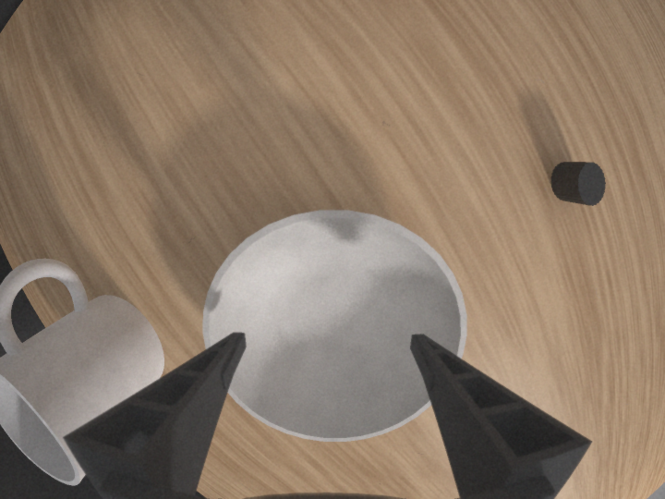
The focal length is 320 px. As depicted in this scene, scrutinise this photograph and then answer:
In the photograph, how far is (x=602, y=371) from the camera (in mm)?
176

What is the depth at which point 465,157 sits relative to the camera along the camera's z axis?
0.475ft

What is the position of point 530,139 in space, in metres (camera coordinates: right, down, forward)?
(0.107, -0.060, 0.141)

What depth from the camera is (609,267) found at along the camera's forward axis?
15.6cm

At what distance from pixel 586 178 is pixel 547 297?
7.6cm

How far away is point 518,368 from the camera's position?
17.3cm

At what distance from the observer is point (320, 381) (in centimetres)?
16.5

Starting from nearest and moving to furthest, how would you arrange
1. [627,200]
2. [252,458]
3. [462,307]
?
[462,307], [627,200], [252,458]

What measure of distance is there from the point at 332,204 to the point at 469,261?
78mm

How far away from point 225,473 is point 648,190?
0.387 m

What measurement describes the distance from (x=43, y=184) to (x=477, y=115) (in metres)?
0.272

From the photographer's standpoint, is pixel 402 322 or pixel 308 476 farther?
pixel 308 476

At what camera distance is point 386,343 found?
0.537 ft

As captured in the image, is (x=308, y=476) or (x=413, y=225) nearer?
(x=413, y=225)

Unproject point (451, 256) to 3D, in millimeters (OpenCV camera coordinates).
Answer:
(62, 4, 157)

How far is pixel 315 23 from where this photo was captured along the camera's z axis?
13.1cm

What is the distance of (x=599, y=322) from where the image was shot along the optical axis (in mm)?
166

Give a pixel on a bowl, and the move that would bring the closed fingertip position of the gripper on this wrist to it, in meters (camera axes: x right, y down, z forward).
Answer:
(333, 322), offset (0.002, 0.000, 0.036)

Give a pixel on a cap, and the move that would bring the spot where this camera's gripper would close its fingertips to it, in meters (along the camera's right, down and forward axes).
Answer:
(578, 182), offset (0.124, -0.071, -0.004)

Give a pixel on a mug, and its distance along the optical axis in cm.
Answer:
(69,367), 10.2 cm
